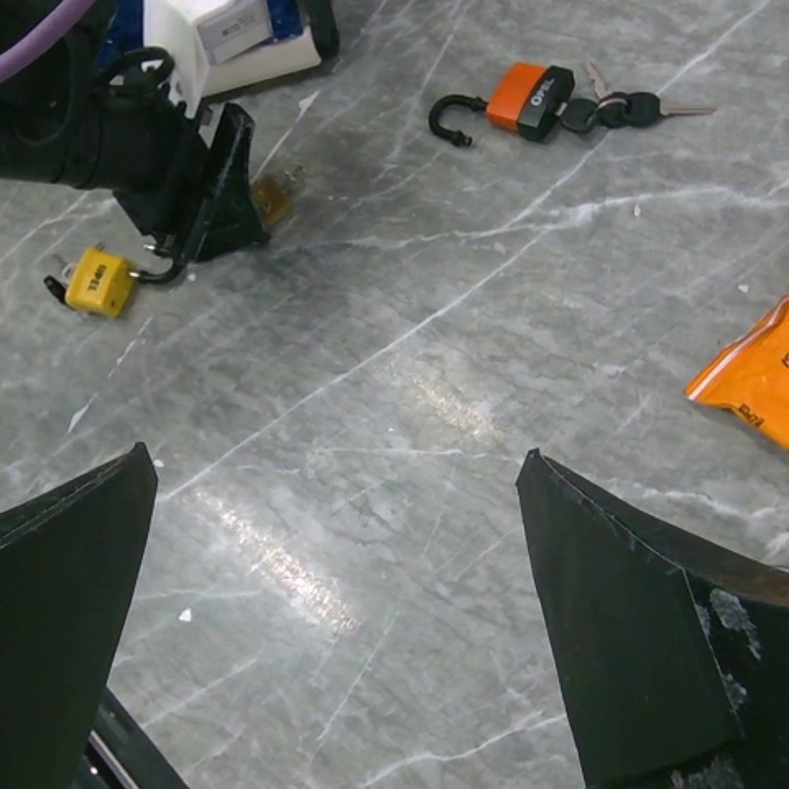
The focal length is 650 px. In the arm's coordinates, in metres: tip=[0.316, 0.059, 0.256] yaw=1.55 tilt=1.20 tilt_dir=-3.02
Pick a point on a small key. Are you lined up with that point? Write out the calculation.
Small key: at (646, 107)
Spot straight below the gripper: (490, 543)
Gap right in the picture ≈ 0.114 m
Gap up in the picture ≈ 0.261 m
Picture right, in the arm's axes = (cos(yaw), sin(yaw)) = (cos(1.55), sin(1.55)) = (0.021, 1.000)
Picture up, in the arm's axes = (-sin(yaw), cos(yaw)) = (-1.000, 0.021)
Move = gap right × picture right + gap up × picture up = 0.114 × (0.021, 1.000) + 0.261 × (-1.000, 0.021) = (-0.259, 0.119) m
Target = tip + move = (0.316, 0.059) + (-0.259, 0.119) = (0.057, 0.178) m
Length of the move = √((-0.259)² + 0.119²) = 0.285 m
Lined up (within 0.02 m)? 0.285 ≥ 0.02, so no
